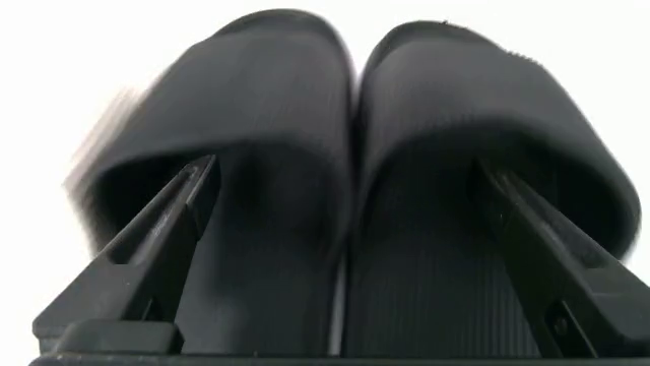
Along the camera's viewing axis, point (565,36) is 22.1 centimeters out.
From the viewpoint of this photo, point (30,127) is 23.1 centimeters away.
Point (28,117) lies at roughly 23.1 centimeters from the camera.
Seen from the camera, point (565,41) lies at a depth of 22.3 centimeters.
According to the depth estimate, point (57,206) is 20.1 centimeters from the camera.
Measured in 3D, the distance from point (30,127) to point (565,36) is 37.1 centimeters.
